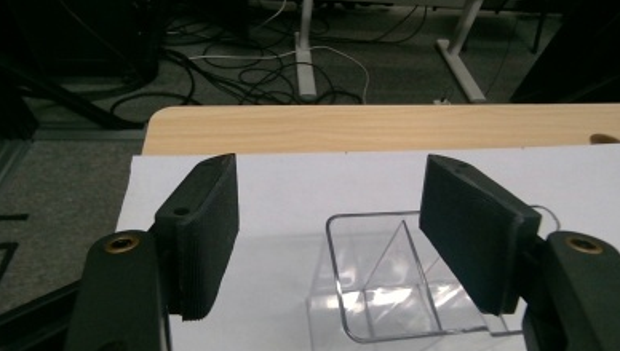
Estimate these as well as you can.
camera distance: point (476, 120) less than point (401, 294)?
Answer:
No
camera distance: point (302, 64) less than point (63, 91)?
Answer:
No
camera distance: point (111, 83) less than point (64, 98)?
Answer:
No
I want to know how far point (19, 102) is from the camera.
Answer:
1.109 m
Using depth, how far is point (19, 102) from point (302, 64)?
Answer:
1.035 m
